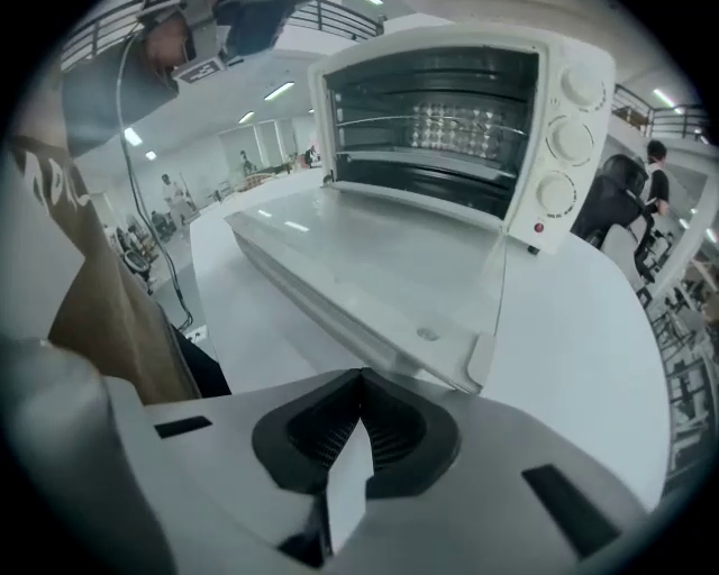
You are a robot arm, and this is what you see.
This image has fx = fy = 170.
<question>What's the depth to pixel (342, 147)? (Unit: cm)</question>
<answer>28.3</answer>
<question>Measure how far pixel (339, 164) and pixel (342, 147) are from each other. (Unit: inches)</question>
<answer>1.4</answer>
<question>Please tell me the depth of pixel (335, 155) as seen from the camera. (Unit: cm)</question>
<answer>28.8</answer>
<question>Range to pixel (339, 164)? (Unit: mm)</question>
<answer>303</answer>
